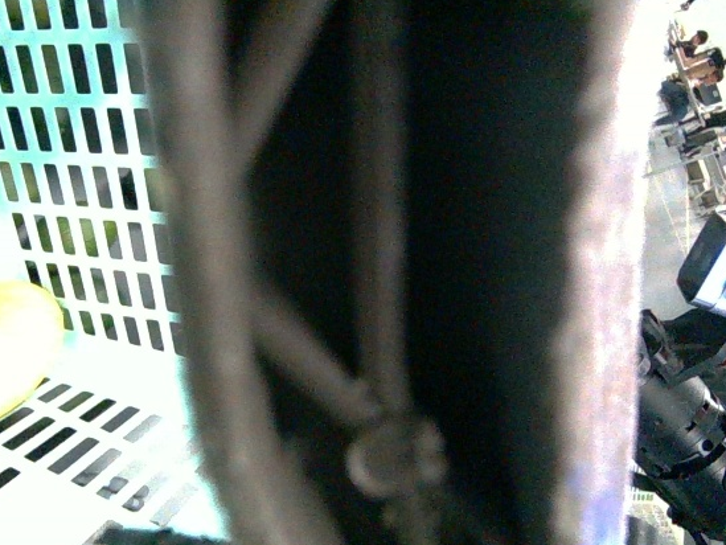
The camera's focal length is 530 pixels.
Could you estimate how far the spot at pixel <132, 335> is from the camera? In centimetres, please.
Looks like 31.1 centimeters.
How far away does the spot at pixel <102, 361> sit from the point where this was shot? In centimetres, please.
That's 31.4 centimeters.
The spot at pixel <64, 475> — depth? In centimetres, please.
Approximately 24.9 centimeters.
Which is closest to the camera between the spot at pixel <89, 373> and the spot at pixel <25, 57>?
The spot at pixel <25, 57> is closer to the camera.
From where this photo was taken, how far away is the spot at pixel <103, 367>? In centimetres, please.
Looks like 31.7 centimeters.
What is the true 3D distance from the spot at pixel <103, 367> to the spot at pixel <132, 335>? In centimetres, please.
Estimated: 2.9 centimeters.
